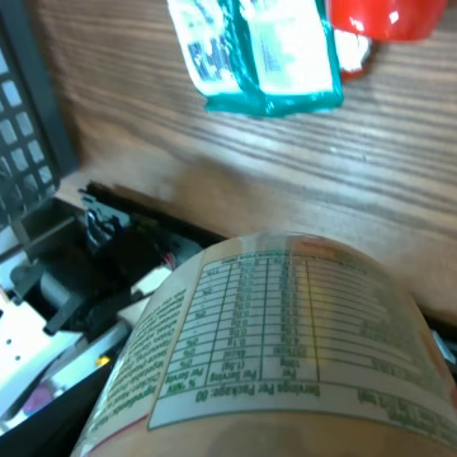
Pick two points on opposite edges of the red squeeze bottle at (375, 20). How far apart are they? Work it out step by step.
Physical size: about 5.3 cm
Edge pixels: (330, 20), (438, 20)
Size in pixels = 438 - 330 = 108 px
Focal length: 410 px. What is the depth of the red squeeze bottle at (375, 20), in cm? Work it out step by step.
Distance = focal length * physical size / size in pixels = 410 * 5.3 / 108 = 20.1 cm
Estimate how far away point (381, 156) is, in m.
0.298
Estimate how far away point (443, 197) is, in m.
0.286
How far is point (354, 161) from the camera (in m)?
0.312
